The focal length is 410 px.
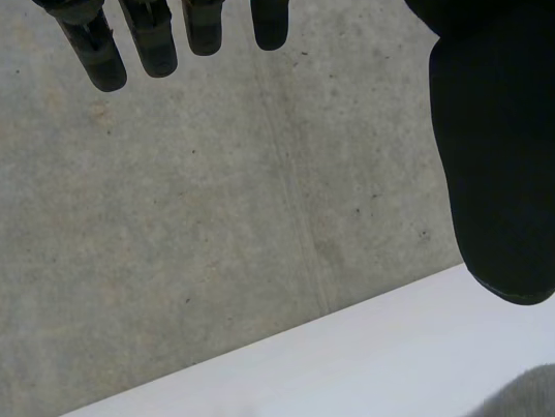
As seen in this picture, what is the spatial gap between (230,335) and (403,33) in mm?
581

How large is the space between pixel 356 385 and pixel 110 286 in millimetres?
373

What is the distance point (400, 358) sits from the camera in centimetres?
49.4

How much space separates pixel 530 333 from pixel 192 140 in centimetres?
52.0

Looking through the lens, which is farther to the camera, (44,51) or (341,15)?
(341,15)

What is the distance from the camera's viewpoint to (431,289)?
2.183 feet

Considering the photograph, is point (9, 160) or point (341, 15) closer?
point (9, 160)

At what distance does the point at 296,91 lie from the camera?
0.648 metres

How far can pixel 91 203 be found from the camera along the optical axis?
588 millimetres

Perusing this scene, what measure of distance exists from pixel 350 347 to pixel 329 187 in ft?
0.829

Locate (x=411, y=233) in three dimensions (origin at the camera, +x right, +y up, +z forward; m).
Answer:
(0.238, -0.044, 0.712)

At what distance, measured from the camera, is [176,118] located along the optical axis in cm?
60.7

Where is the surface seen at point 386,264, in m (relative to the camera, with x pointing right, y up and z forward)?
(0.189, -0.097, 0.704)

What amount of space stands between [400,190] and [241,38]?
14.34 inches

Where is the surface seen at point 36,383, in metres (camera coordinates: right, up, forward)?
(-0.344, -0.250, 0.586)

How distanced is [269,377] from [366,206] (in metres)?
0.317

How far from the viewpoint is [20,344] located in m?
0.578

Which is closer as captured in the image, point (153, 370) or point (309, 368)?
point (309, 368)

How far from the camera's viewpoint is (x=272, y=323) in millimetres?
661

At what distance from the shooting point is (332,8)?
0.653m

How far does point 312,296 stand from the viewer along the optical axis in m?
0.675
